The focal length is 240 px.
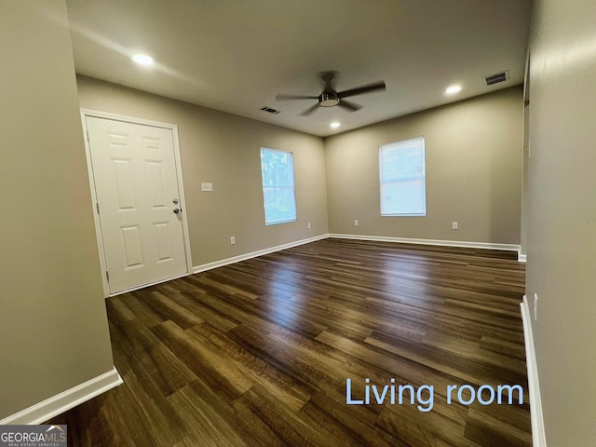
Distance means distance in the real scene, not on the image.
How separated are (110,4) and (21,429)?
8.47ft

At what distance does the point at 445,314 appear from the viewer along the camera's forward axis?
6.20 ft

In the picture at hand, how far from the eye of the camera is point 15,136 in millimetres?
1092

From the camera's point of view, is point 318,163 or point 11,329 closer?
point 11,329

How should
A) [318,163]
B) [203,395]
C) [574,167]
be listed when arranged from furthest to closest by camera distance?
[318,163], [203,395], [574,167]

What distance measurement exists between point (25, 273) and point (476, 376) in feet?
7.57

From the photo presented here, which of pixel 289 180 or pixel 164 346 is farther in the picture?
pixel 289 180

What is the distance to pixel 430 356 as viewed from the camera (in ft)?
4.70

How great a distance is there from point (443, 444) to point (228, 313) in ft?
5.64

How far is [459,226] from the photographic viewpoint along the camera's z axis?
13.3 ft

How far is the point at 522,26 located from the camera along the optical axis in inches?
83.8

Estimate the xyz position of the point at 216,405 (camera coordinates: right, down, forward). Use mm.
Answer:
(-406, 907, 1184)

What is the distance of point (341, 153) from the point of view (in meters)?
5.41

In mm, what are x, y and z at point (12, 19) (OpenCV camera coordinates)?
(-1298, -929, 1080)

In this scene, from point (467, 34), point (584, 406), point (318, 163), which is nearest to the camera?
point (584, 406)

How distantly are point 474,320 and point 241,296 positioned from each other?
2.06 metres

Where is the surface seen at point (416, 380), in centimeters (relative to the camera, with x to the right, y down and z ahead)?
(63, 83, 125)

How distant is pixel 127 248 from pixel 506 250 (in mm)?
5300

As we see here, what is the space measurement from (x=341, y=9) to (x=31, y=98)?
2.06m

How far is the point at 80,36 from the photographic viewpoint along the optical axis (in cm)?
199

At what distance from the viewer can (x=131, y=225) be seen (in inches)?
115

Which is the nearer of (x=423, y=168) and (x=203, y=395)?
(x=203, y=395)

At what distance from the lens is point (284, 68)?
8.55 feet
